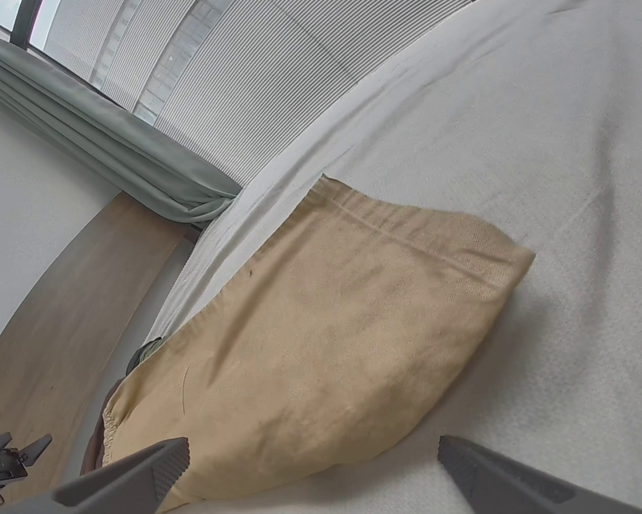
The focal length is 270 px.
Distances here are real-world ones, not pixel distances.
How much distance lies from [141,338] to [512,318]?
113.8cm

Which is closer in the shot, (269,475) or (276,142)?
(269,475)

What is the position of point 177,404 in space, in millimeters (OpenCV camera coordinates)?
(-151, 148, 230)

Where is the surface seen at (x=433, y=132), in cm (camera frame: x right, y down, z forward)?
(10.2, -11.6, 23.1)

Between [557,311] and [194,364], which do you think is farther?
[194,364]

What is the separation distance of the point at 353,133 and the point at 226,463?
0.445 m

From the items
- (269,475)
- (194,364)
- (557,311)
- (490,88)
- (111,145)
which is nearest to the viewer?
(557,311)

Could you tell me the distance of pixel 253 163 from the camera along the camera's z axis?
4.018ft

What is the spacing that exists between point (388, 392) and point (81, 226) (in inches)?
54.15

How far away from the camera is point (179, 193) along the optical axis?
1168 mm

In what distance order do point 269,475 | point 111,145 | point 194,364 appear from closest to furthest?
point 269,475, point 194,364, point 111,145

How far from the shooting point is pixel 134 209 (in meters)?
1.145

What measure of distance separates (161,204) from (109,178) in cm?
29.8

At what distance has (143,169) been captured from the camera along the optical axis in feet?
3.525

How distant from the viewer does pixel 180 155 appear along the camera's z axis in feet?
3.666

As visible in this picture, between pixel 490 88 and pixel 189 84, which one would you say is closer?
pixel 490 88

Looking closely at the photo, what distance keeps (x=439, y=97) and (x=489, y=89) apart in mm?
72

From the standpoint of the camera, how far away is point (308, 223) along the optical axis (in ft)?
0.896

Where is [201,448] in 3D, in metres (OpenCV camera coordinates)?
(-0.074, 0.115, 0.129)

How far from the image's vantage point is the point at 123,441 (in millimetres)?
229

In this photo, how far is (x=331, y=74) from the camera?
0.967 m

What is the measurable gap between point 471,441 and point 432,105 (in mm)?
314

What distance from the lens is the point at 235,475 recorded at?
11.1cm
